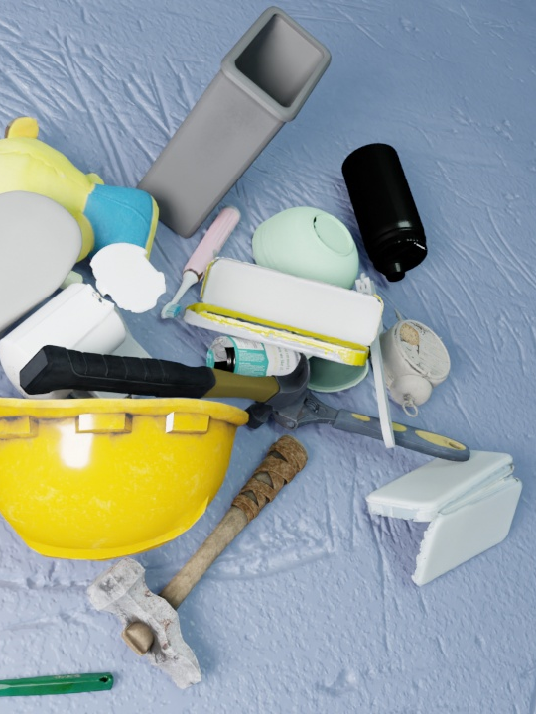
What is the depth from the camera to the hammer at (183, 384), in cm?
85.5
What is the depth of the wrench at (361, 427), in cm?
105.6
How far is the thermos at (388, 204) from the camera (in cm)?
130.2
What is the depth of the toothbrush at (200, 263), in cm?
107.6
